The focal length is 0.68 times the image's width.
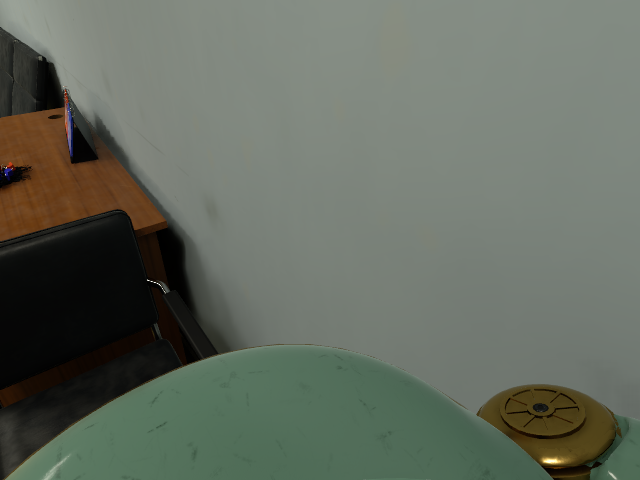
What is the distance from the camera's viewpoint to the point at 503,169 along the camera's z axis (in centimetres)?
40.1

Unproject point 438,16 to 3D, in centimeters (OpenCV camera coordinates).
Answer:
(10.8, -20.4, 40.0)

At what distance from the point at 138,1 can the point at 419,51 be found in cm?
81.4

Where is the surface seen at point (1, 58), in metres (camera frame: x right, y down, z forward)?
(-1.865, -1.063, 2.564)

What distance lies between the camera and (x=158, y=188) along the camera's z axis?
4.523ft

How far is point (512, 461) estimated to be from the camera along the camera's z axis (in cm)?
25.9

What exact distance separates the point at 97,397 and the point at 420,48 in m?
1.10

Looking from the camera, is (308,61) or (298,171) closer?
(308,61)

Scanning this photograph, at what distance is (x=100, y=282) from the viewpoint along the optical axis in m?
1.09

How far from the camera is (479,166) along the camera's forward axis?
1.378 ft

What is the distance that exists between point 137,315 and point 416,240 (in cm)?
92.7

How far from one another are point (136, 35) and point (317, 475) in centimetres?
112.6

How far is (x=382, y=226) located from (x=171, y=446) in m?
0.40

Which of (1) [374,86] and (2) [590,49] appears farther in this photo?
(1) [374,86]

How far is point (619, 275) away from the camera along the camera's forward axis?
13.83 inches

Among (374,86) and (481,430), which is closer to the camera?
(481,430)

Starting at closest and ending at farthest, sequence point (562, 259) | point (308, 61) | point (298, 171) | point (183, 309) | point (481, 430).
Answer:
point (481, 430), point (562, 259), point (308, 61), point (298, 171), point (183, 309)

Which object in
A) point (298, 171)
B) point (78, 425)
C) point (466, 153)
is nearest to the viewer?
point (78, 425)

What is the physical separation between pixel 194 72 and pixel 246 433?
0.80 meters

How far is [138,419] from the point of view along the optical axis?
23.4cm

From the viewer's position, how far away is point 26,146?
5.367 ft

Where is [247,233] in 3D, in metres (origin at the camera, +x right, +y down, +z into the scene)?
(-0.154, -0.014, 0.931)

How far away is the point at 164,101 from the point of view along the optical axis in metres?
1.06
